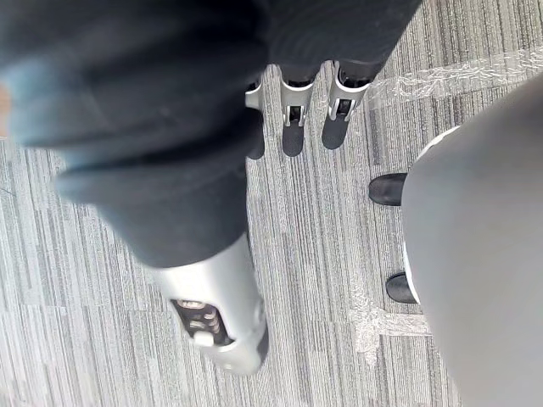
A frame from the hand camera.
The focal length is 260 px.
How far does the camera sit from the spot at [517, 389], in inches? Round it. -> The distance between the lens and the spot at [517, 389] is 4in.
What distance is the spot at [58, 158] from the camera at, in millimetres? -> The spot at [58, 158] lies at roughly 915mm from the camera.
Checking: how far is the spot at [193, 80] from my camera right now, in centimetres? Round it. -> The spot at [193, 80] has a depth from the camera of 4cm.
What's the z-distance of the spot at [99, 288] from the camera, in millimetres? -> The z-distance from the camera to the spot at [99, 288] is 890mm.
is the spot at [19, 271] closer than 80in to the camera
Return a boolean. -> True
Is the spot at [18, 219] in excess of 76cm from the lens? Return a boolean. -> True
